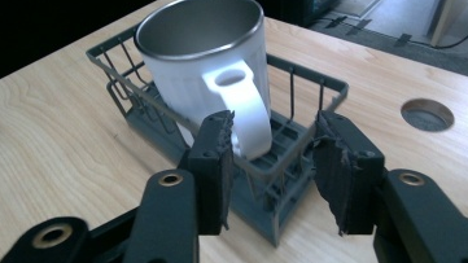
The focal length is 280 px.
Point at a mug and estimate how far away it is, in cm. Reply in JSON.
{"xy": [198, 38], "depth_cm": 20.7}
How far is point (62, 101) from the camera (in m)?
0.393
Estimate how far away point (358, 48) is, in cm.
39.1
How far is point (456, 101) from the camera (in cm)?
30.1
